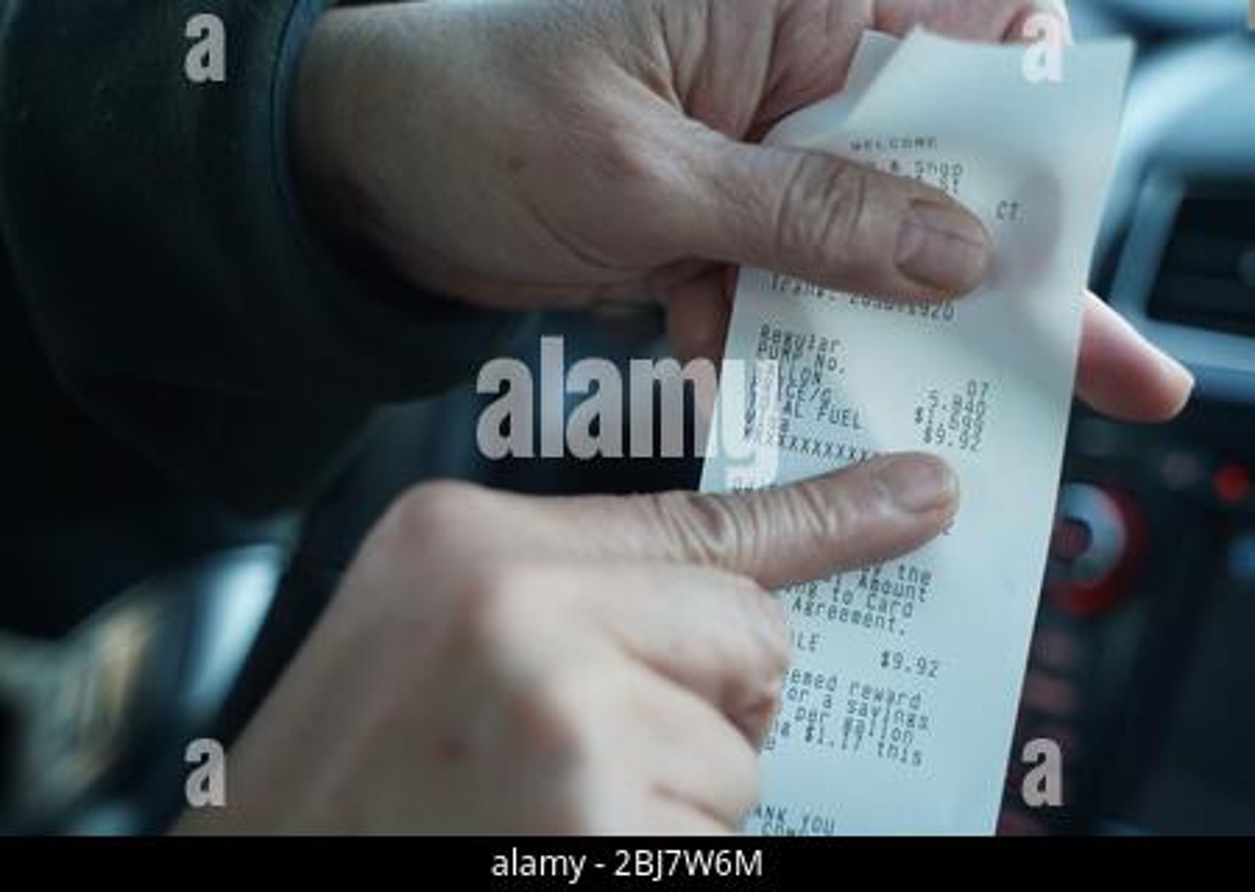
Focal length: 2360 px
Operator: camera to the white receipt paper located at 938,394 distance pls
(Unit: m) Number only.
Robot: 0.391
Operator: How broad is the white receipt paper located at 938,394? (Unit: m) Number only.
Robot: 0.057
